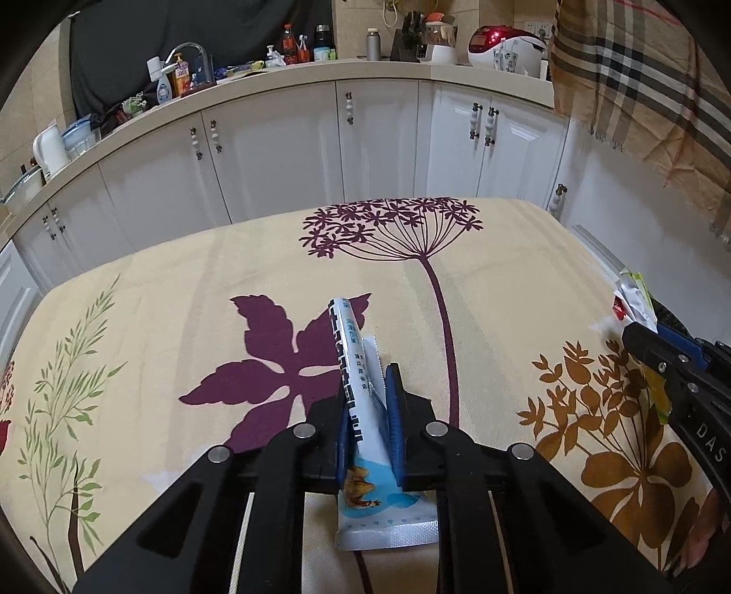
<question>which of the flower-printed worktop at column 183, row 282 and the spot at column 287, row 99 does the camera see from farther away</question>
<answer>the spot at column 287, row 99</answer>
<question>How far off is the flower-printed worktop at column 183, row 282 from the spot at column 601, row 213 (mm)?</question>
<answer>roughly 681 millimeters</answer>
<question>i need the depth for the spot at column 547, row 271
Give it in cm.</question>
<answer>roughly 19.3 centimeters</answer>
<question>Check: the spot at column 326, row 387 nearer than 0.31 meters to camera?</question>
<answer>yes</answer>
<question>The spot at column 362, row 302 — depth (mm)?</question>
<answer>roughly 179 millimeters</answer>
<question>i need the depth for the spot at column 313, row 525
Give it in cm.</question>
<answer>roughly 9.2 centimeters</answer>
